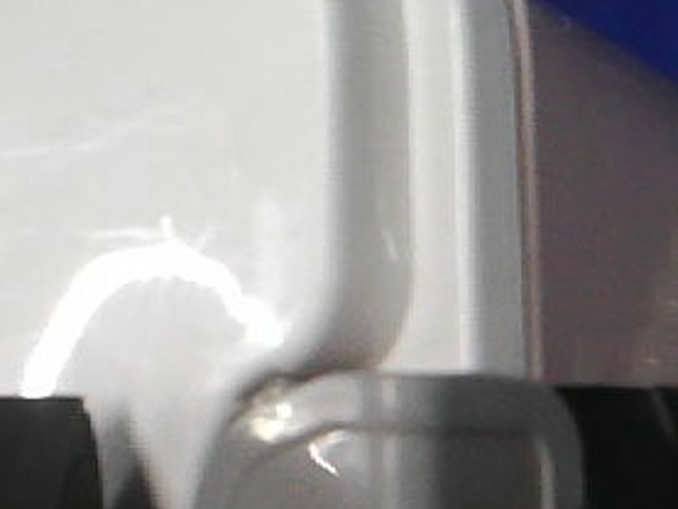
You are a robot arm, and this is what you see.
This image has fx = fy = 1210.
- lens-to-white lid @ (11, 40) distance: 5.4 inches
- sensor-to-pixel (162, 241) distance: 4.7 inches
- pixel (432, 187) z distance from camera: 4.5 inches
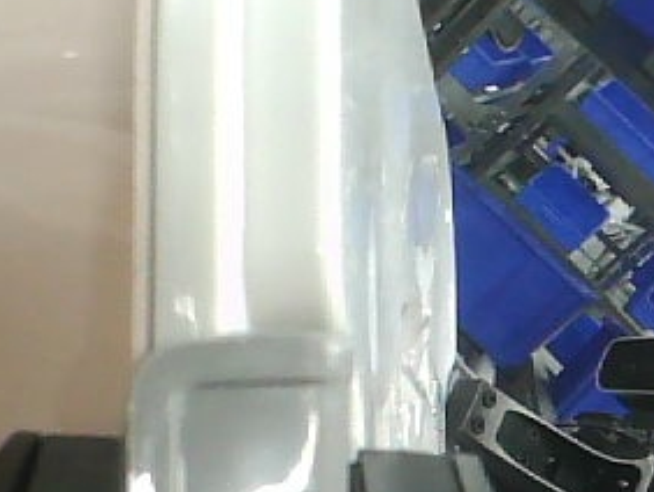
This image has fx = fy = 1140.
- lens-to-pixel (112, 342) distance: 4.7 inches
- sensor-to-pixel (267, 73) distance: 4.2 inches
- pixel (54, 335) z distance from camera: 4.8 inches
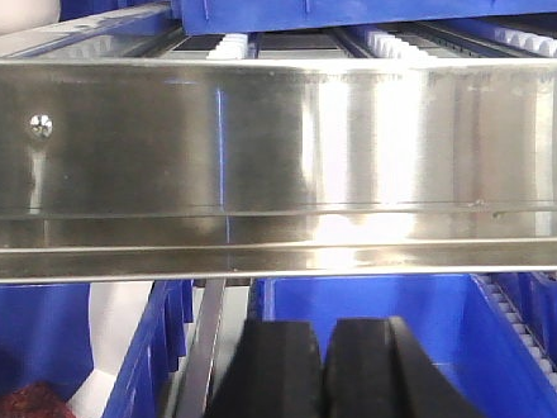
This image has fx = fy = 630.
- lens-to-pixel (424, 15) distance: 24.0 inches
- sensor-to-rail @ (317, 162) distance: 10.3 inches
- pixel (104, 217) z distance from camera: 10.5 inches
